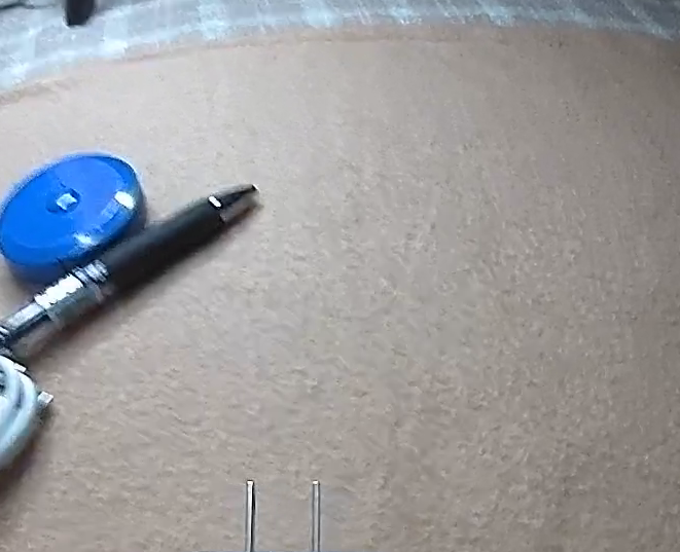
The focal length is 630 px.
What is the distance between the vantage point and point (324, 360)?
0.17 m

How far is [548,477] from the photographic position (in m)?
0.15

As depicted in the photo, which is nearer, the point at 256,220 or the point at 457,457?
the point at 457,457

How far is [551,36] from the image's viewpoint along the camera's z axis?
28.4 centimetres

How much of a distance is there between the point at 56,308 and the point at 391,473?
10.1 centimetres

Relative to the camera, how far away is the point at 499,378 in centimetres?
16.3

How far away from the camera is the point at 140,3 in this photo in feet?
1.03

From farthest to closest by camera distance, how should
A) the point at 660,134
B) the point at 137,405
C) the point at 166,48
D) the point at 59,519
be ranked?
1. the point at 166,48
2. the point at 660,134
3. the point at 137,405
4. the point at 59,519

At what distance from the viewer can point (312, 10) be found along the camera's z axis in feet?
0.97

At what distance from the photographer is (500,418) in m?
0.15

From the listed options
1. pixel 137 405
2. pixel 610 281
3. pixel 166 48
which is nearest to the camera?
pixel 137 405

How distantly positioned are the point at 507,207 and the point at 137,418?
13.2cm

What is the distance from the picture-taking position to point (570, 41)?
0.926ft

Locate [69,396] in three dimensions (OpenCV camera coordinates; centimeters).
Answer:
(-7.3, 3.0, 15.9)

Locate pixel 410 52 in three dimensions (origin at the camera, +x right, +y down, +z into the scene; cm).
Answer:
(3.1, -9.9, 26.4)

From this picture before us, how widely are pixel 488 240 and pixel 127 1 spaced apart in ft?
0.81

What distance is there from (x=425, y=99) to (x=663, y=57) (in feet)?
0.48

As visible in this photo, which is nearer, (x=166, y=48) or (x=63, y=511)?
(x=63, y=511)

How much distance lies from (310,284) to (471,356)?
49 mm

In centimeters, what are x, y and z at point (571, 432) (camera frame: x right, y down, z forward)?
(6.1, 3.7, 15.4)

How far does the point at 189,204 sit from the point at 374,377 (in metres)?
0.09

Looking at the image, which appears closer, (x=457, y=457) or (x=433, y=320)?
(x=457, y=457)

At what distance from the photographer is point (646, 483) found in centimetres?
14.5
